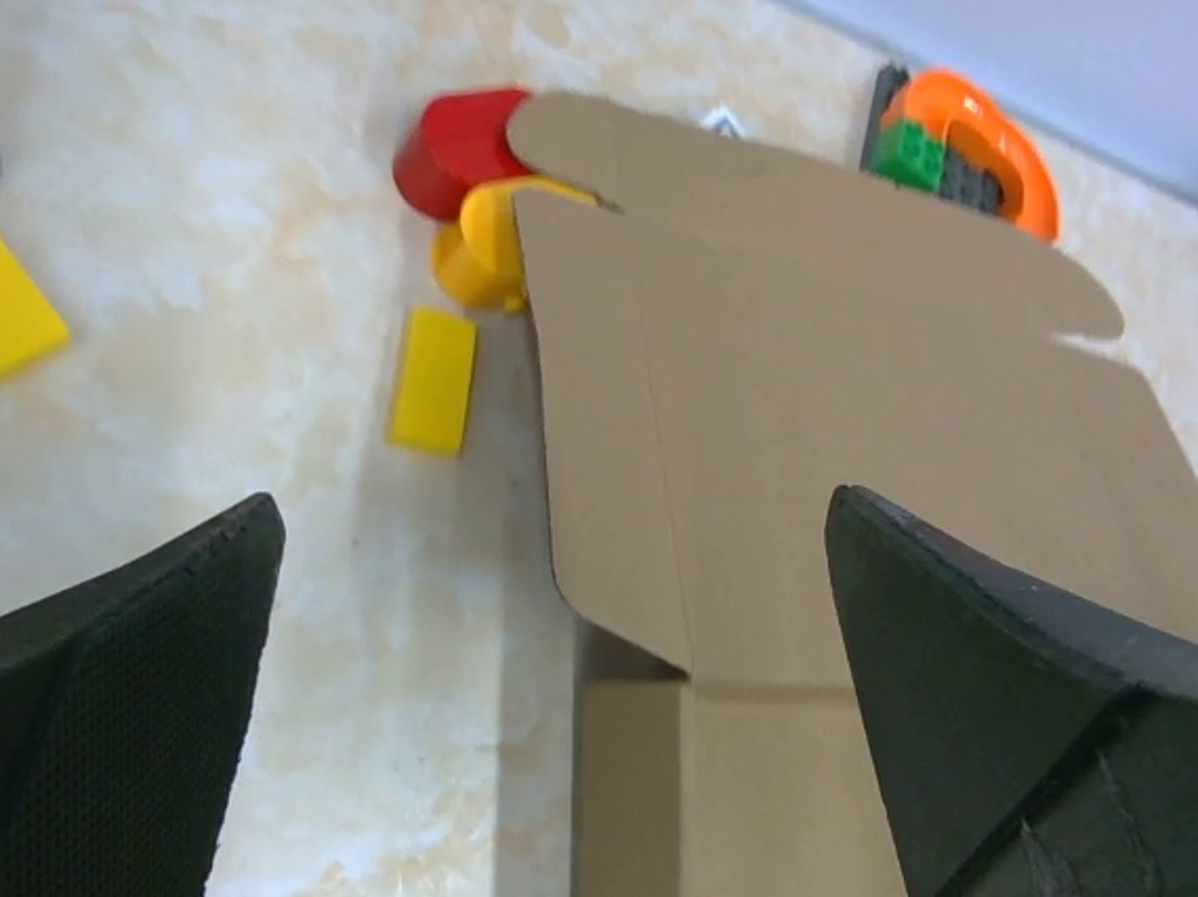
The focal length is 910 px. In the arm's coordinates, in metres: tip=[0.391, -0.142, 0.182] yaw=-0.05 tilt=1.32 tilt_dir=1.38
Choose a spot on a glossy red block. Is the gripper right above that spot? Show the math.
Glossy red block: pixel (463, 141)
Going straight down, the gripper lands at: (303, 642)
Gap right in the image ≈ 0.029 m
Gap up in the image ≈ 0.177 m
Image right, in the arm's axes = (cos(yaw), sin(yaw)) = (cos(-0.05), sin(-0.05)) = (0.999, -0.050)
Image up, in the arm's axes = (-sin(yaw), cos(yaw)) = (0.050, 0.999)
Move = gap right · image right + gap up · image up = 0.029 · (0.999, -0.050) + 0.177 · (0.050, 0.999) = (0.038, 0.175) m
New position = tip + move = (0.391, -0.142) + (0.038, 0.175) = (0.429, 0.033) m
Length of the move = √(0.038² + 0.175²) = 0.179 m
Lined up (within 0.02 m)? 0.179 ≥ 0.02, so no
